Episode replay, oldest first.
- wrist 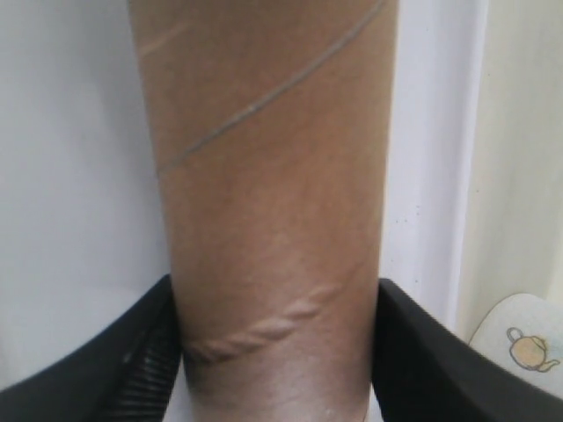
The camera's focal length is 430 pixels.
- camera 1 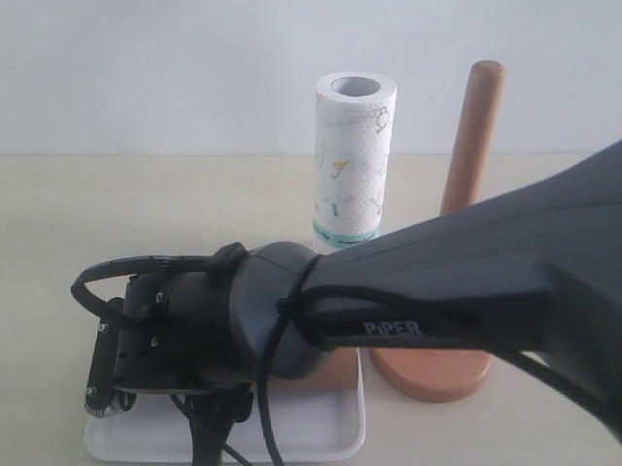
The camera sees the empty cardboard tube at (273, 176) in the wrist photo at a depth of 7.4 cm.
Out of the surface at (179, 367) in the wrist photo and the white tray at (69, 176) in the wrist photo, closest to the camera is the surface at (179, 367) in the wrist photo.
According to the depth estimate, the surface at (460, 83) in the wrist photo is 18.5 cm from the camera.
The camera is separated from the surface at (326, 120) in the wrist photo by 7.4 cm.
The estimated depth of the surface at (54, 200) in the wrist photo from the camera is 11.3 cm.
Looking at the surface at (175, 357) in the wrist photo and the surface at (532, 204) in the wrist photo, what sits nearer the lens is the surface at (175, 357) in the wrist photo.
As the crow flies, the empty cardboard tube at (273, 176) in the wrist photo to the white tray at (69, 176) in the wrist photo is 6.6 cm.
